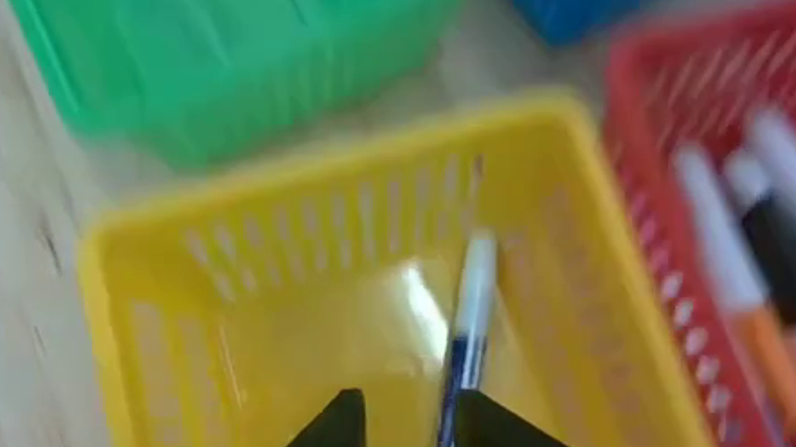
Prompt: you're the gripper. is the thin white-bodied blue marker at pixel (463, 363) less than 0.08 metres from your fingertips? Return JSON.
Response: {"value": true}

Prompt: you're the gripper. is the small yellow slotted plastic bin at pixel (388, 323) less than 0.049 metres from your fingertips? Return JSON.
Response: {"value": false}

